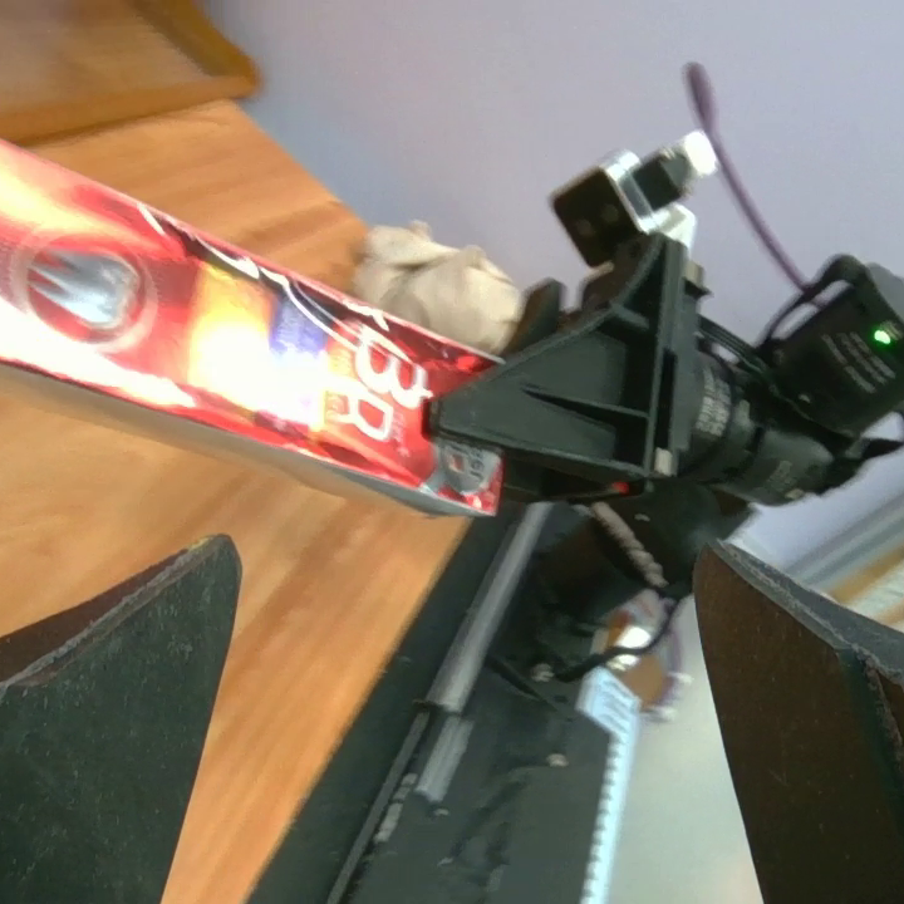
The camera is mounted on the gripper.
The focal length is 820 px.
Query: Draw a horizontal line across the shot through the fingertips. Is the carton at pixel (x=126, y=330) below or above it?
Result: Above.
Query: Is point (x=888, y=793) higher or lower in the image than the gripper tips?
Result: Lower.
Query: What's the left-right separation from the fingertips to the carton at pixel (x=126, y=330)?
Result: 92 mm left.
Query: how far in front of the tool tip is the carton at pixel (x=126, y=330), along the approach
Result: 84 mm.
